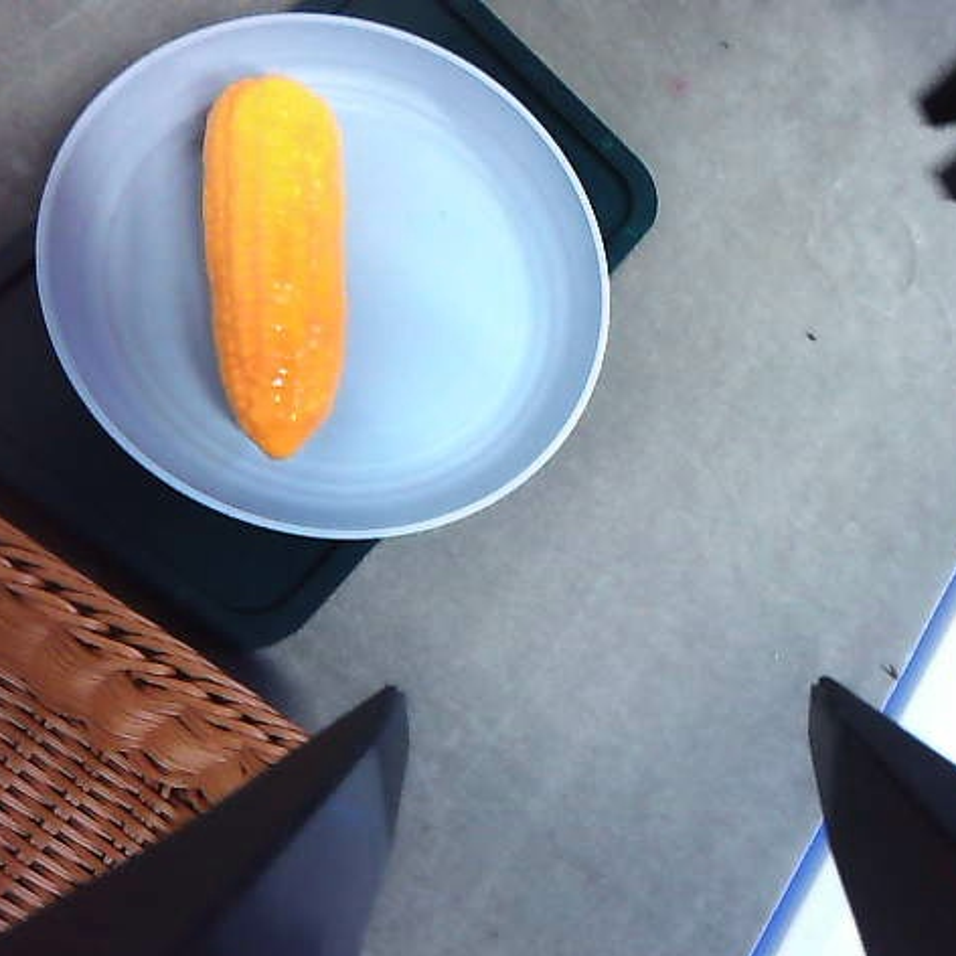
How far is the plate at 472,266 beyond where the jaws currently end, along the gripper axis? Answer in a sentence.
Along where the gripper points, the separation between its tips and the plate at 472,266 is 286mm.
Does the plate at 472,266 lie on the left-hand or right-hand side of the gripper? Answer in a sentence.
The side of the gripper that the plate at 472,266 is on is the left.
